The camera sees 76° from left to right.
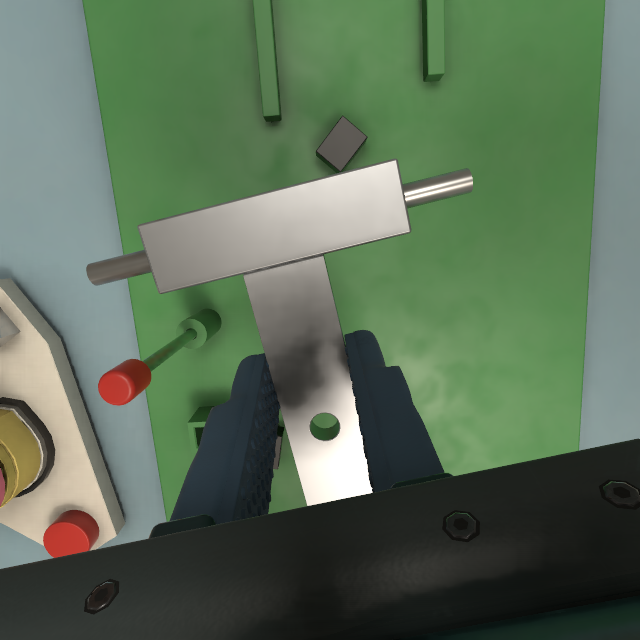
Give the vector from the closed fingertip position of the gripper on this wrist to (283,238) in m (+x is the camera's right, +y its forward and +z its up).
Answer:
(-0.009, -0.016, 0.044)

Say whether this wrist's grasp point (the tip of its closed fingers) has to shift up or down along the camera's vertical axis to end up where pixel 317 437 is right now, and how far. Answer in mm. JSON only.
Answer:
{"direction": "down", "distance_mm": 26}

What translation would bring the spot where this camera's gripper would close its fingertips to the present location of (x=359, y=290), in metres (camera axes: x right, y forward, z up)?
(0.029, 0.116, 0.036)

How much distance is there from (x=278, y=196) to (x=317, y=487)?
0.105 meters

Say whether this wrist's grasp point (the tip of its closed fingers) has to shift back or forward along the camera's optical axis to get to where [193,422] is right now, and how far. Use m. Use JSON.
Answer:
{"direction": "forward", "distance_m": 0.109}

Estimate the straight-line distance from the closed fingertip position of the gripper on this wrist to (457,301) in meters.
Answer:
0.152

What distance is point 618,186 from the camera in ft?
0.856

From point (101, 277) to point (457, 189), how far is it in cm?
12.3

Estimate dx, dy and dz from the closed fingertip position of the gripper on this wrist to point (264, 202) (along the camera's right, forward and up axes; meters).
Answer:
(-0.015, -0.018, 0.055)

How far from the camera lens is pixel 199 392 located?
0.929 ft

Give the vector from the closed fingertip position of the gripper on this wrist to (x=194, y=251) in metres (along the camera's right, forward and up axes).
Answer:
(-0.039, -0.015, 0.040)

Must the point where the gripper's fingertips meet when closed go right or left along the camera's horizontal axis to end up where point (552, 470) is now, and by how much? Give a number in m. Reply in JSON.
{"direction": "right", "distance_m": 0.036}

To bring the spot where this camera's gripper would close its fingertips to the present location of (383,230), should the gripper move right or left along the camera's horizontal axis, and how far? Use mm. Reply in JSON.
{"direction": "right", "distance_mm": 24}

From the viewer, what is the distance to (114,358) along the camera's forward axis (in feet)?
0.943

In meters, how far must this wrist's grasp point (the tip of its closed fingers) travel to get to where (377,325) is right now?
0.128

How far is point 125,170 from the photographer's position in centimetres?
25.5

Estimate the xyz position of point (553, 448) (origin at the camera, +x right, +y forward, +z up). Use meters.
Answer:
(0.164, 0.288, -0.090)

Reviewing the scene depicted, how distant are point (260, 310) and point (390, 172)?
0.062 meters

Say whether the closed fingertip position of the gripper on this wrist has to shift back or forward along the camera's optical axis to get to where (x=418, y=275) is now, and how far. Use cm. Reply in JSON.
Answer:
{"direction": "forward", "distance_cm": 11.4}

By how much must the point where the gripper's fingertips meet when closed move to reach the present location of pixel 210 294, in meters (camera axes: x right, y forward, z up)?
(-0.069, 0.118, 0.034)
